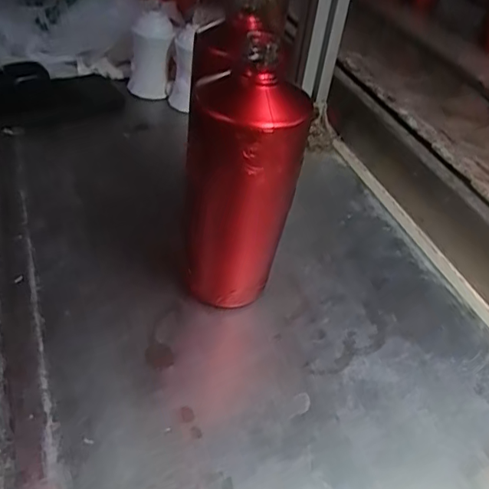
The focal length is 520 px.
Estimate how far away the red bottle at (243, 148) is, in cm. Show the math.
Edge pixels: (258, 30), (235, 307)
Real span ≈ 21.3 cm
Apparent span = sqrt((258 - 235)^2 + (307 - 30)^2) = 278 px
Depth = focal length * real span / apparent span = 520 * 21.3 / 278 = 39.8 cm
